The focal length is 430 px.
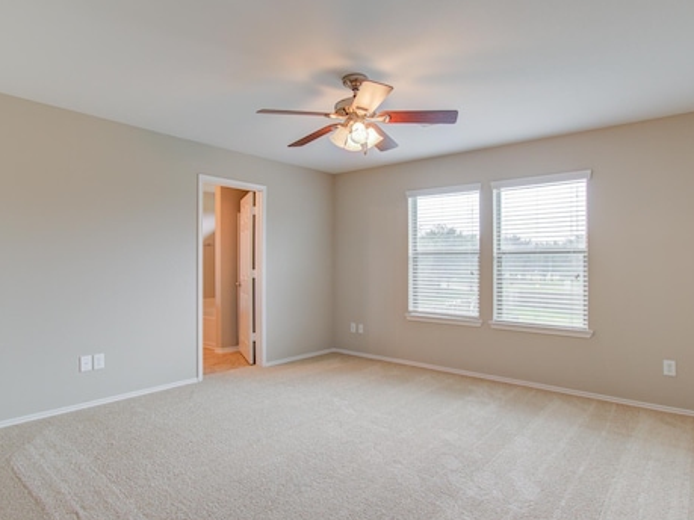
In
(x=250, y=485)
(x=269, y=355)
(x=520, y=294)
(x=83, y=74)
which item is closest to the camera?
(x=250, y=485)

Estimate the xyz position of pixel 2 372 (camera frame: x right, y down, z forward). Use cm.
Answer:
(-265, 86, 334)

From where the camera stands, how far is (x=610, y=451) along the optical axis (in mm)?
2929

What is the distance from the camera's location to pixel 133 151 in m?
4.13

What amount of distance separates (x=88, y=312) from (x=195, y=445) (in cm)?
168

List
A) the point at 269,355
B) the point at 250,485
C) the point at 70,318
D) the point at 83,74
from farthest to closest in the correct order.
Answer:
the point at 269,355
the point at 70,318
the point at 83,74
the point at 250,485

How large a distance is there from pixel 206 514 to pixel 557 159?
13.7ft

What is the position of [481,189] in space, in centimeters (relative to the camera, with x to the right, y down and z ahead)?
(149, -78, 481)

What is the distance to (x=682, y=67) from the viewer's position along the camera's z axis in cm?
282

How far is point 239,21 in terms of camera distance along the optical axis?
2.33 meters

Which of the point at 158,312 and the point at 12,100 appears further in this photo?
the point at 158,312

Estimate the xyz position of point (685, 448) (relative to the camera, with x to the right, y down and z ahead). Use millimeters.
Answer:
(2317, 1287, 2969)

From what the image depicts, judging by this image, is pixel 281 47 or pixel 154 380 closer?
pixel 281 47

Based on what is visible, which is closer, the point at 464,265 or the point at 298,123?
the point at 298,123

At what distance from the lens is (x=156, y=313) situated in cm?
431

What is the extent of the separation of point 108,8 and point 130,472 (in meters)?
2.61

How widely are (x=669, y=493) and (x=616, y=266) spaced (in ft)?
6.93

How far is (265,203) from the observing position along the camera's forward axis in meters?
5.30

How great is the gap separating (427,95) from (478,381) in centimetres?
294

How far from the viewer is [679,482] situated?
2503mm

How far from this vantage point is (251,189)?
17.0 feet

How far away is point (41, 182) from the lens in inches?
140

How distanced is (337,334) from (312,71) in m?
4.03
